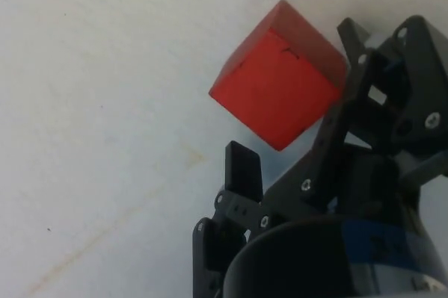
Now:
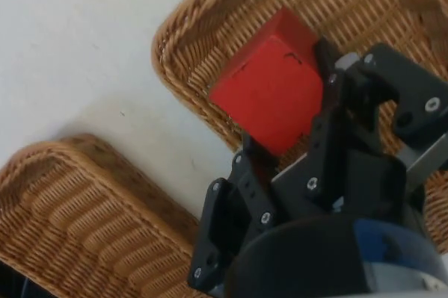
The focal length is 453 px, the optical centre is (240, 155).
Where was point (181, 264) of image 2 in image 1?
out of view
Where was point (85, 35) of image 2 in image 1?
out of view
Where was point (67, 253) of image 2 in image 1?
out of view
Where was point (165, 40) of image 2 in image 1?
out of view
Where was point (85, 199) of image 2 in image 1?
out of view
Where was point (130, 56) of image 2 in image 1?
out of view
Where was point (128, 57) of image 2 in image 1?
out of view
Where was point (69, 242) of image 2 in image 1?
out of view
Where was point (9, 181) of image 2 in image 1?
out of view
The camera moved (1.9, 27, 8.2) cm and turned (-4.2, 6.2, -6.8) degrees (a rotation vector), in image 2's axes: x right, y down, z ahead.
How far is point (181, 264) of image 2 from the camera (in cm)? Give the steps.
Same point in image 1: out of view, so can't triangulate
Depth by eye ≈ 53.9 cm
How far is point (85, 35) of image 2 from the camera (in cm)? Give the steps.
Same point in image 1: out of view, so can't triangulate
Depth by eye ≈ 39.1 cm
